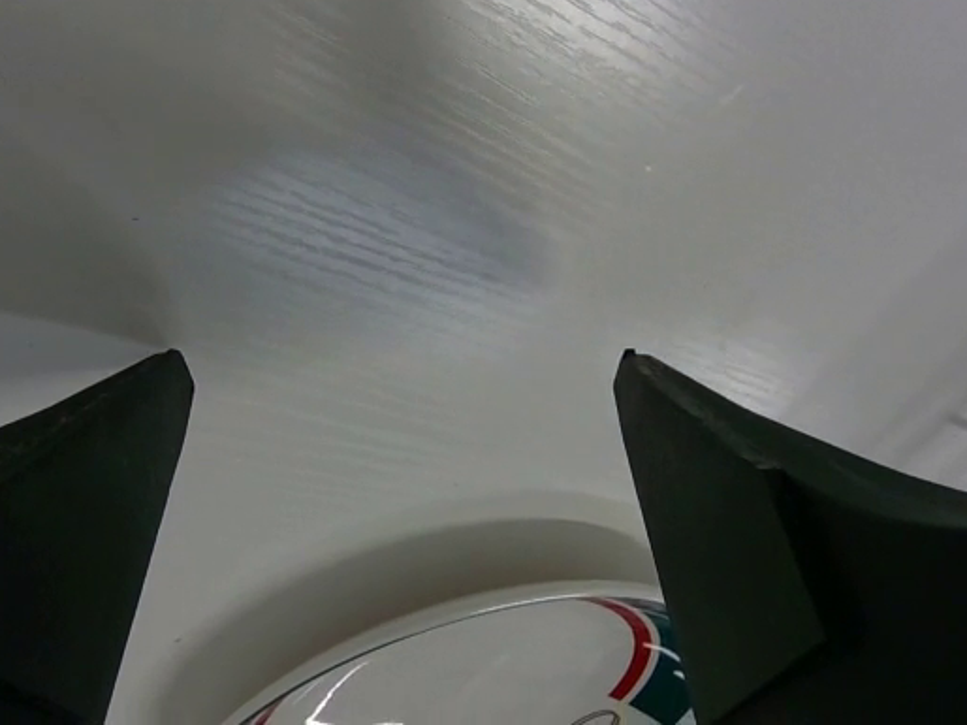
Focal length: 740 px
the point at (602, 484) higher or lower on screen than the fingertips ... lower
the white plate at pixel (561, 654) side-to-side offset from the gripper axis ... right 0.056 m
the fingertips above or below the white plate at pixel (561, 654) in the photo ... above
